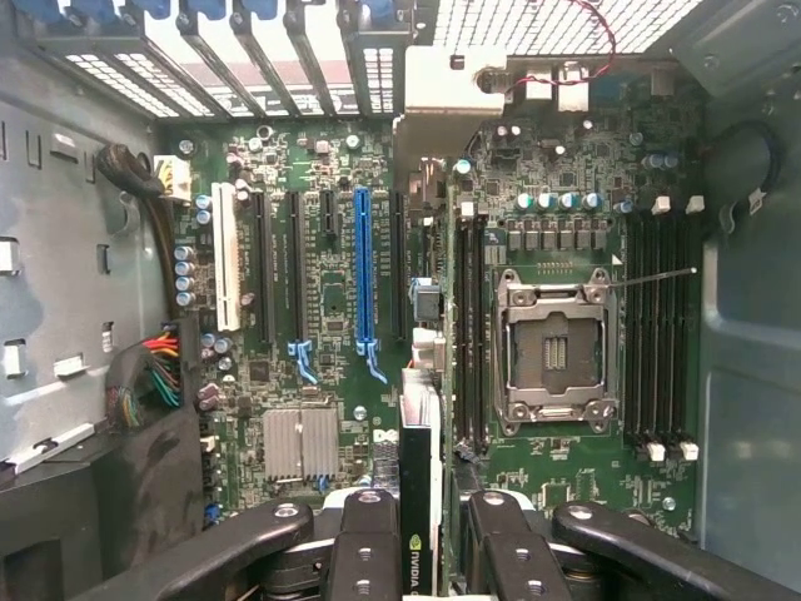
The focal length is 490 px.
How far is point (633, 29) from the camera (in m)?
0.229
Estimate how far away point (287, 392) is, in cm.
30.4
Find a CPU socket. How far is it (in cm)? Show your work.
Location: (555, 334)
Edge pixels: (554, 284), (556, 420)
Span in the image = √((556 - 554)² + (420 - 284)²) = 136 px
Actual span ≈ 8.4 cm
Depth = focal length × actual span / span in the image = 490 × 8.4 / 136 = 30.3 cm
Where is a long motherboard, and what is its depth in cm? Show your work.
Location: (571, 205)
Edge pixels: (183, 296), (699, 306)
Span in the image = √((699 - 183)² + (306 - 296)²) = 516 px
Actual span ≈ 31.5 cm
Depth = focal length × actual span / span in the image = 490 × 31.5 / 516 = 29.9 cm
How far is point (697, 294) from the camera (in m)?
0.302
